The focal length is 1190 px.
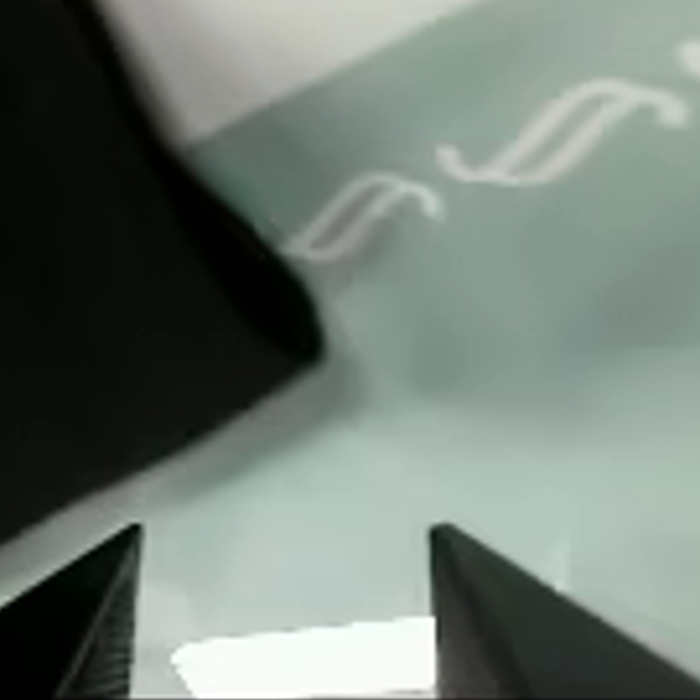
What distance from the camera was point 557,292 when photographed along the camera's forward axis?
19.0 cm

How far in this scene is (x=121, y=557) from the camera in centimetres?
17.6

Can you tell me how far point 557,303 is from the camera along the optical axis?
19.0 centimetres

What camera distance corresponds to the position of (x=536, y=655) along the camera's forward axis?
0.15 meters
